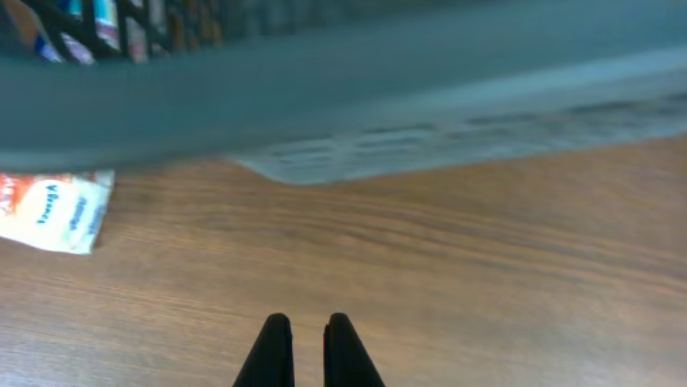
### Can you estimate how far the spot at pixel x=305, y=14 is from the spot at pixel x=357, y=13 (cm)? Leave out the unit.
4.1

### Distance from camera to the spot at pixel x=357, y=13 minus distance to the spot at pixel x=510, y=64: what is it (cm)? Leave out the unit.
27.0

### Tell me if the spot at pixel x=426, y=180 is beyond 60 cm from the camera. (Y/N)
N

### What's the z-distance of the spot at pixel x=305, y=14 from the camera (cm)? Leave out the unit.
33.1

